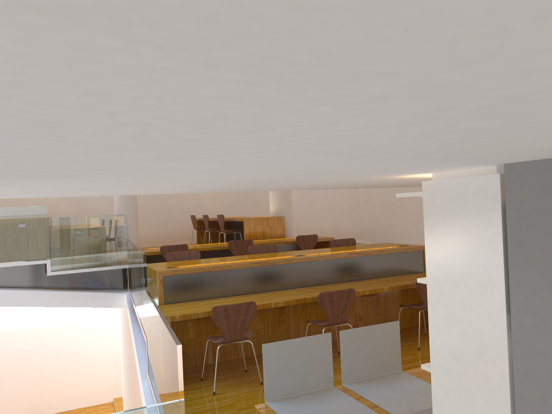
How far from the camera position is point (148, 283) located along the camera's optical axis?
191 inches

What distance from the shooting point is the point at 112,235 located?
23.6 ft

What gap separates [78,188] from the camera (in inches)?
67.3

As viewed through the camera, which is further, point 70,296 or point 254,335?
point 70,296

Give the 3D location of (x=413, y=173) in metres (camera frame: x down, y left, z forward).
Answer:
(-0.12, -0.49, 1.72)

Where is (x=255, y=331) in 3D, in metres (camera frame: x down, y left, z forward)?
(1.24, 0.20, 4.74)

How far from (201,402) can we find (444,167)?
287 centimetres

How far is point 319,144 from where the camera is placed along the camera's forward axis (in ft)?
2.60

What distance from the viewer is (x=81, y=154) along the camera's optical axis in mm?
791

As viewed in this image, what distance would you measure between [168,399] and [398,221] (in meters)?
6.20

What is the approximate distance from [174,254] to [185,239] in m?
6.12

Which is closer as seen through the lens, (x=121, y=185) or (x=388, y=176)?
(x=121, y=185)

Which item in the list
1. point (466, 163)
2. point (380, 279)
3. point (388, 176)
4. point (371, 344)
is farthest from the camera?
point (380, 279)

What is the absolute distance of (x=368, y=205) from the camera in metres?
9.13

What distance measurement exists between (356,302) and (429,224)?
3626 millimetres

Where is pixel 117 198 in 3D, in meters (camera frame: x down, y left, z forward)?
(-0.16, 3.00, 9.03)

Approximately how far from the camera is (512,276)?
1437 millimetres

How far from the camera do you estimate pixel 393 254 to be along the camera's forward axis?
5.51 metres

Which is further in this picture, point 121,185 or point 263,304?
point 263,304

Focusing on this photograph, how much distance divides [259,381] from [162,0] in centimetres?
408

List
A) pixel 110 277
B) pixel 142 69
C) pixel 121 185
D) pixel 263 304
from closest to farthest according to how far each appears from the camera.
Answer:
1. pixel 142 69
2. pixel 121 185
3. pixel 263 304
4. pixel 110 277

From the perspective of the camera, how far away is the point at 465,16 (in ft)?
0.88

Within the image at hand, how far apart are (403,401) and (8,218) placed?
5.94 meters
